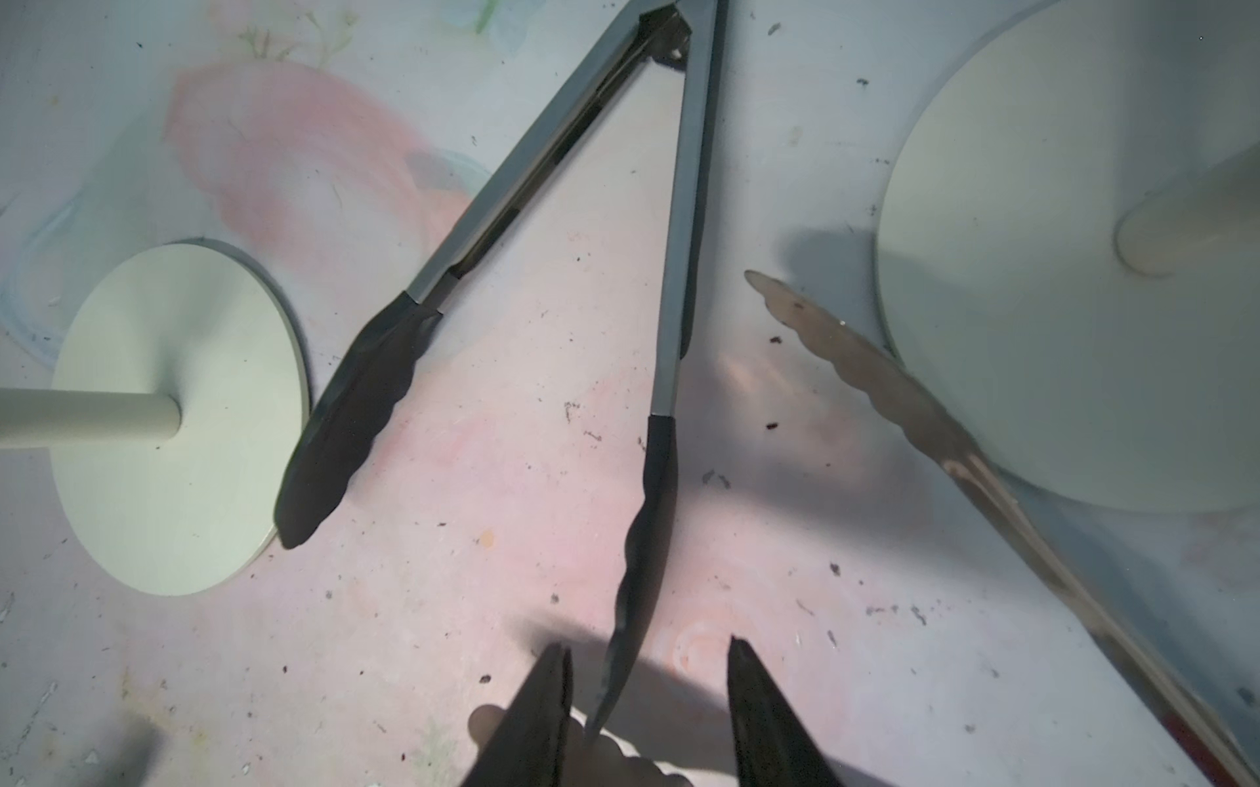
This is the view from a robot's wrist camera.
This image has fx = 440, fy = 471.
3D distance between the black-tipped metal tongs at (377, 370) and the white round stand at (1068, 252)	22.2 cm.
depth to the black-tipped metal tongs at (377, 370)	15.7 cm.
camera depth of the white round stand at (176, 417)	18.8 cm.
